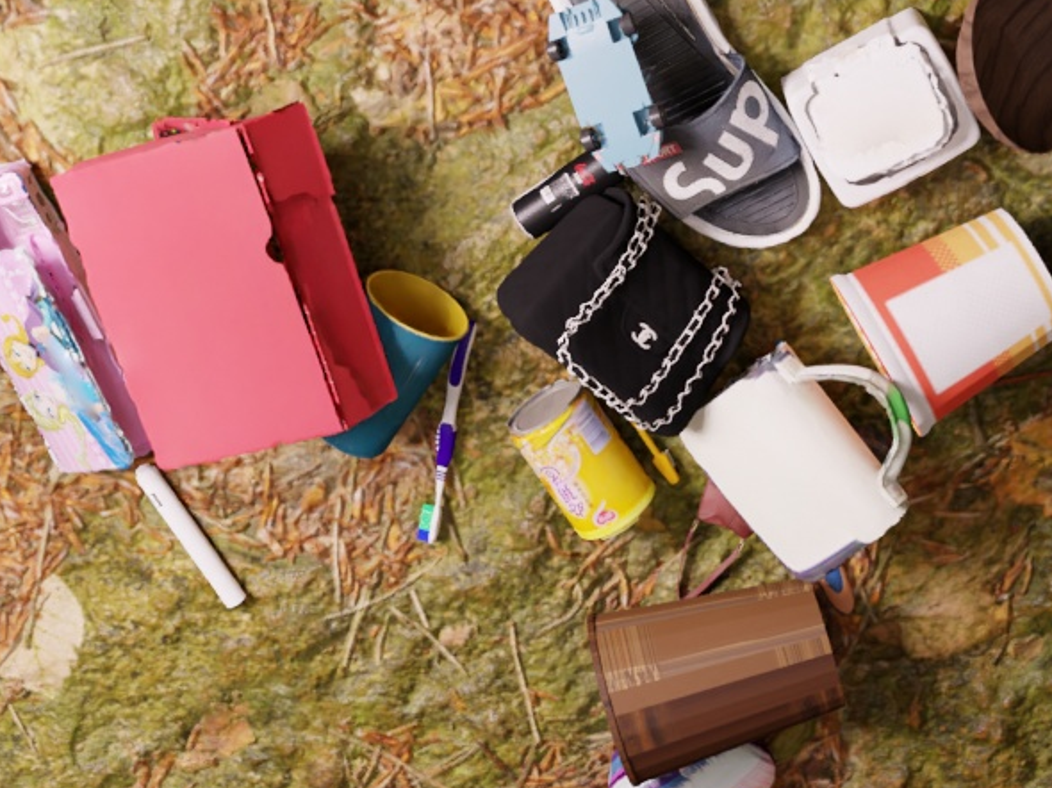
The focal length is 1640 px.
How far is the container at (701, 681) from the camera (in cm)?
122.5
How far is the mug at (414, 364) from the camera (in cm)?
116.3
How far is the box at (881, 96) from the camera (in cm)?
106.0
